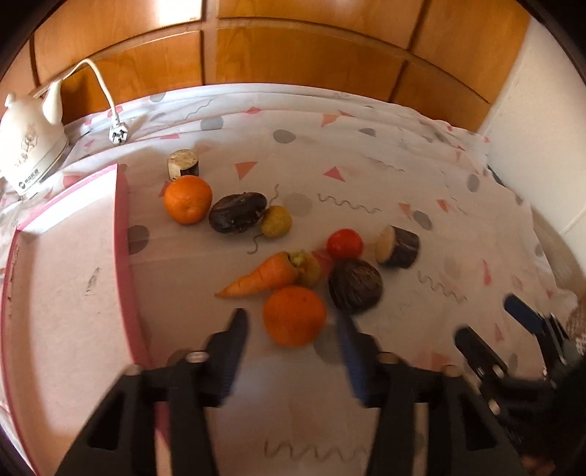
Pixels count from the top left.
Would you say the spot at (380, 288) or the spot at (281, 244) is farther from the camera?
the spot at (281, 244)
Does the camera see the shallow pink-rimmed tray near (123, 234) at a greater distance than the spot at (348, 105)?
no
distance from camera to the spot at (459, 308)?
17.8 cm
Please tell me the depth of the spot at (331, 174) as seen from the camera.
24.7 cm
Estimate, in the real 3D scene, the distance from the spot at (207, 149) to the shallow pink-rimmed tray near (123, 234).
14.6 cm
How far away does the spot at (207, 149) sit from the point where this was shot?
23.7 cm
